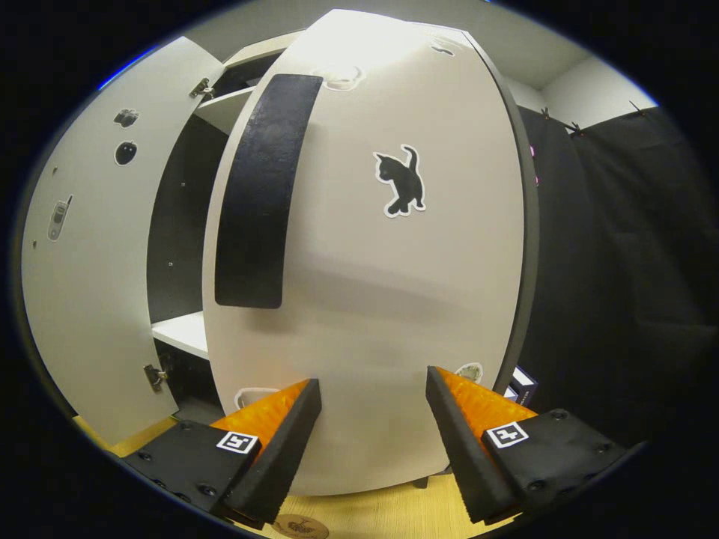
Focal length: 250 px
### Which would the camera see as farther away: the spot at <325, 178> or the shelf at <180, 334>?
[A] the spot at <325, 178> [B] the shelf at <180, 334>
B

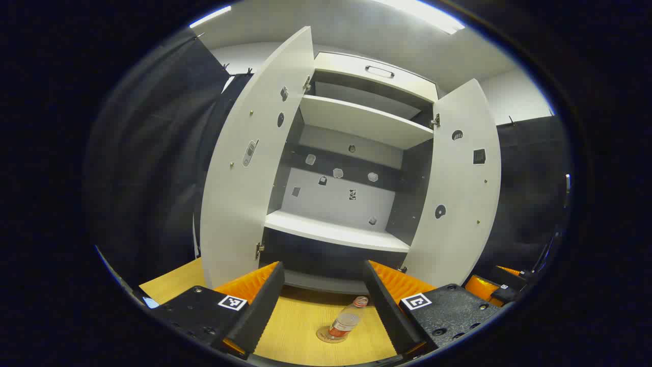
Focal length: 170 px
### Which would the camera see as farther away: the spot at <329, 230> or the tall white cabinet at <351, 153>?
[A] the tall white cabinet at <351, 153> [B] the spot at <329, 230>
A

